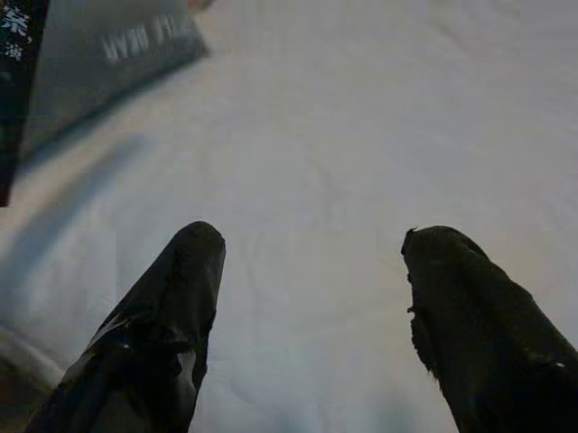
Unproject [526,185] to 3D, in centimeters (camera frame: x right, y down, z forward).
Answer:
(21.4, -2.5, 32.8)

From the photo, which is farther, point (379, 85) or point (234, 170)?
point (379, 85)

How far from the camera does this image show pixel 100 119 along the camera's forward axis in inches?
17.13

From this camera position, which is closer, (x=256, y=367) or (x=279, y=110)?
(x=256, y=367)

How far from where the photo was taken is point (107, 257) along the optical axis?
309 mm

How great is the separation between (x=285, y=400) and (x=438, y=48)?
1.631 ft

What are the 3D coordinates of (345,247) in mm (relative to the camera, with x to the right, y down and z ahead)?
(44, 28, 295)

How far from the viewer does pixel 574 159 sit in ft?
1.136

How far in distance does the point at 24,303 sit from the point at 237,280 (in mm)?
198

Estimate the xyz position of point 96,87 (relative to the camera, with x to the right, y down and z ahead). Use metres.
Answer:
(-0.222, -0.144, 0.412)

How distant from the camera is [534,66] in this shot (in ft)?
1.516

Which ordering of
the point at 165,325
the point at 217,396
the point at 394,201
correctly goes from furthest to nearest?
the point at 394,201
the point at 217,396
the point at 165,325

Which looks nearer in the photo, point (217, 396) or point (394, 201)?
point (217, 396)

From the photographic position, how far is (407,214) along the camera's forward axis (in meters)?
0.314

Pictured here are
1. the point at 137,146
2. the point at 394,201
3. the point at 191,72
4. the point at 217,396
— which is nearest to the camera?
the point at 217,396

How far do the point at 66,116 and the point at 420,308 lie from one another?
1.433ft

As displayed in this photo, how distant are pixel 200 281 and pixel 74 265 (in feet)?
0.951

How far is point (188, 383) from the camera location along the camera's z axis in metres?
0.068

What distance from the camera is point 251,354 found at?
0.253 meters

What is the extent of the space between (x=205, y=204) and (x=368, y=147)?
0.571 feet

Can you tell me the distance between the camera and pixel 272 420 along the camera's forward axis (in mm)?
236

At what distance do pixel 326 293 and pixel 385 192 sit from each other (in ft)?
0.384

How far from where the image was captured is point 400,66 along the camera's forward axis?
485mm
